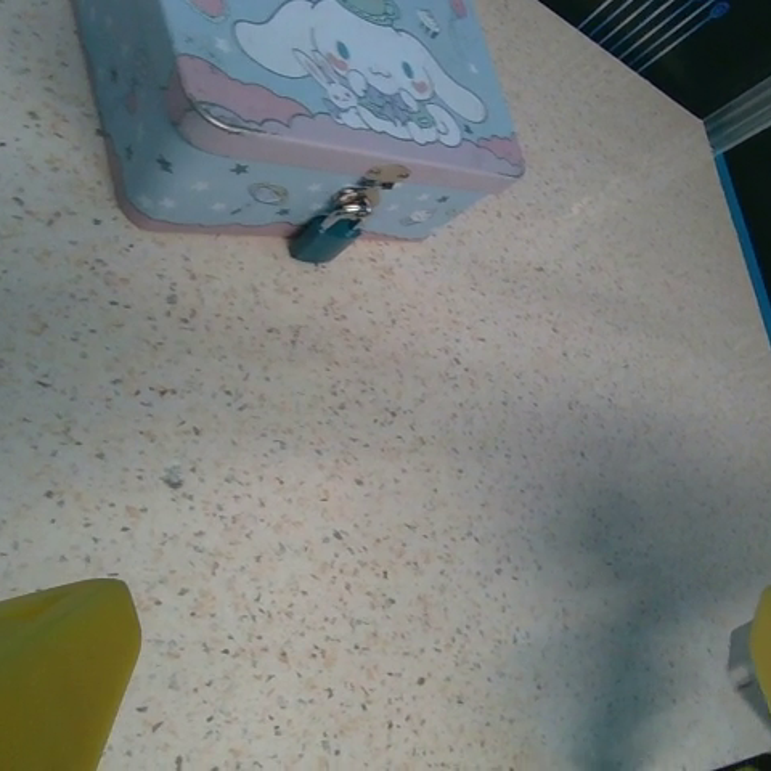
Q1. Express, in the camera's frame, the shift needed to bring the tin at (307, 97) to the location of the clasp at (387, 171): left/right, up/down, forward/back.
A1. Right by 0.027m; down by 0.017m; forward by 0.030m.

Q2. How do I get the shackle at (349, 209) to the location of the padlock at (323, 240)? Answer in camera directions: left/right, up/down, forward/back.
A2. Left by 0.013m; down by 0.010m; forward by 0.012m.

